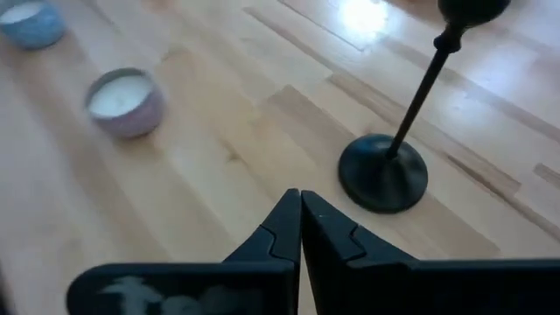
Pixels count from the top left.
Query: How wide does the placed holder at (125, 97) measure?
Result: Roughly 5.7 centimeters.
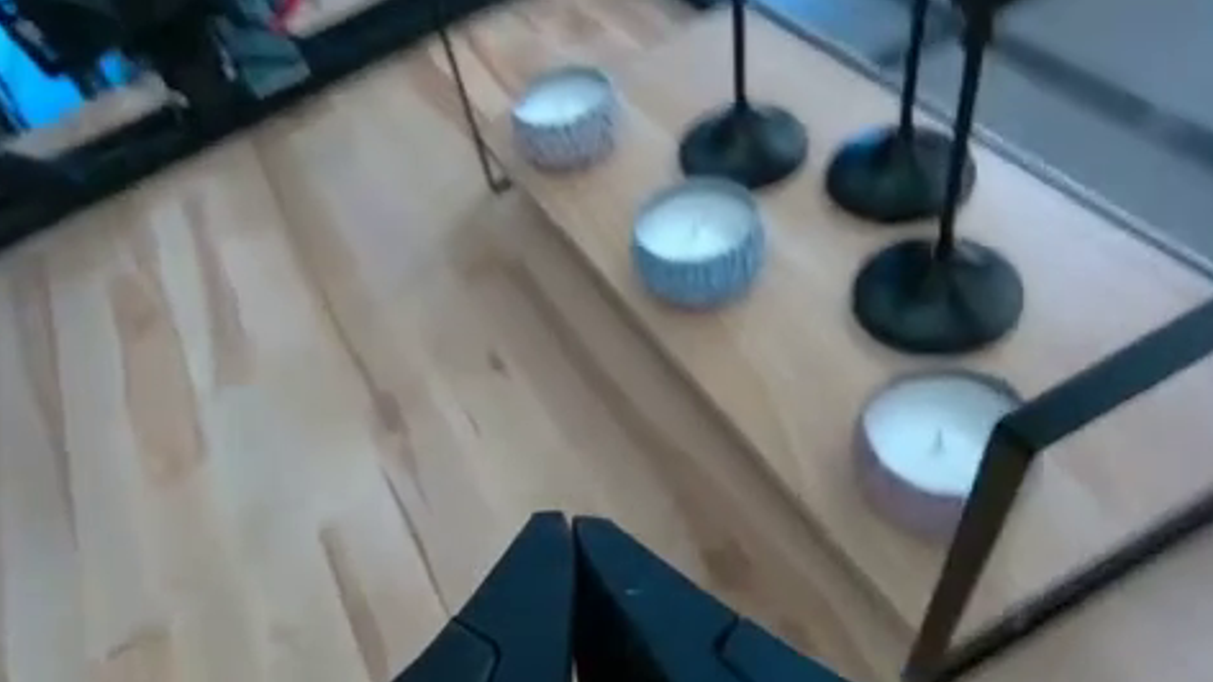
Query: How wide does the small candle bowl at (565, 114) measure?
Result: Roughly 5.6 centimeters.
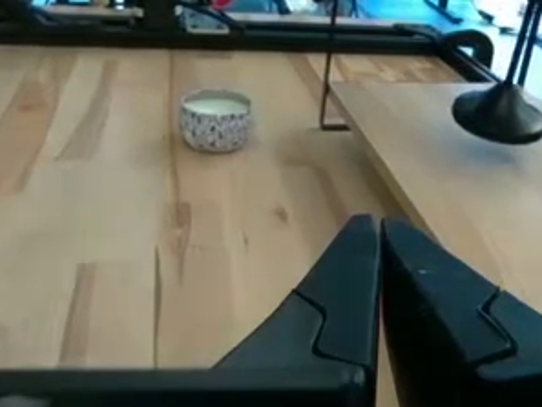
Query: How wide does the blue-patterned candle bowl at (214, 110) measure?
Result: Roughly 5.5 centimeters.
